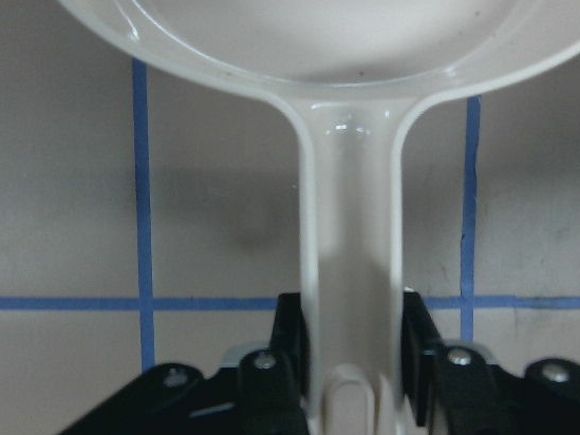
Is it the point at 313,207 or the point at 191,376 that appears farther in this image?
the point at 313,207

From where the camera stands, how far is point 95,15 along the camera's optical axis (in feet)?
0.481

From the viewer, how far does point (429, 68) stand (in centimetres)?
18.5

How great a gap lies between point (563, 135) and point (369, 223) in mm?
291

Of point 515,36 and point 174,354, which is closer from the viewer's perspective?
point 515,36

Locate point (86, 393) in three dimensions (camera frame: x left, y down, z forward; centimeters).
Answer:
(14.8, 12.8, 36.1)

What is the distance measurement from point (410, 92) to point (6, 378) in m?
0.357

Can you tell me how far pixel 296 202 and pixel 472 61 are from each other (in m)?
0.196

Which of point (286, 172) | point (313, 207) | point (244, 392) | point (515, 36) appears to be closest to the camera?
point (244, 392)

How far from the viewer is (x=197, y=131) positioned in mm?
362

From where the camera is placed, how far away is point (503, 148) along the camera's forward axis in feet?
1.187

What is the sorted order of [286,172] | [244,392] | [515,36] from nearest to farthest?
[244,392], [515,36], [286,172]

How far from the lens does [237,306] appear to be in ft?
1.180

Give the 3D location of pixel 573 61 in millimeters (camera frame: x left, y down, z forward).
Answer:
(-215, -119, 363)

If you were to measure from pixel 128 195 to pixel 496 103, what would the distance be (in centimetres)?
28.1

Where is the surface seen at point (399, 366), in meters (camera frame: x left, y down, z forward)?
(-0.031, 0.043, 0.138)

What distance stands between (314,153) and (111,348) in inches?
10.99

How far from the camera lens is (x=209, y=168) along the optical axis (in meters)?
0.362

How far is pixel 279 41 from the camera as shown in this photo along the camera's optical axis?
18.8cm

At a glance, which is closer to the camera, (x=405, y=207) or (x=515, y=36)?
(x=515, y=36)

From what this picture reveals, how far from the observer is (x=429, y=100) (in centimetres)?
14.4

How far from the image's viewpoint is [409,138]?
0.361 metres

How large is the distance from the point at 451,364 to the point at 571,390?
24 millimetres
